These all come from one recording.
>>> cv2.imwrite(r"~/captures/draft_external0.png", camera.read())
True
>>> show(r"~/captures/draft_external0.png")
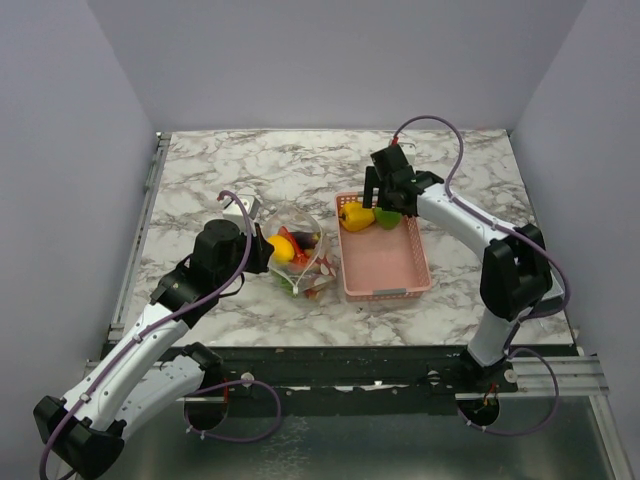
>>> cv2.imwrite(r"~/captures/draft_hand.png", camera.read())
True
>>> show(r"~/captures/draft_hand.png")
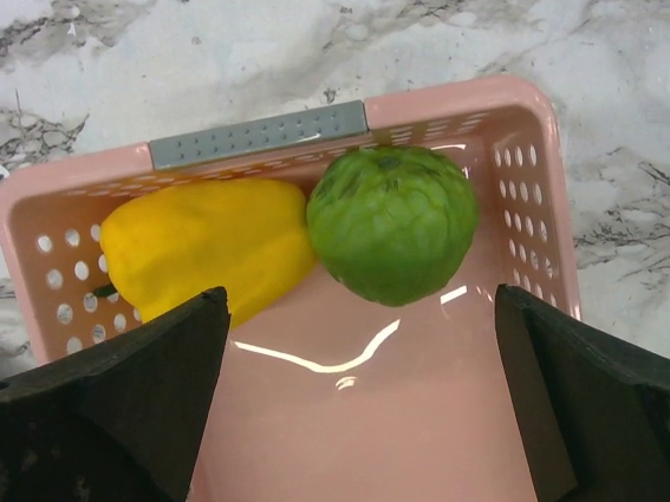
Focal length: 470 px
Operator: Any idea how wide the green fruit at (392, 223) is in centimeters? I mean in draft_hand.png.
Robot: about 6.9 centimeters
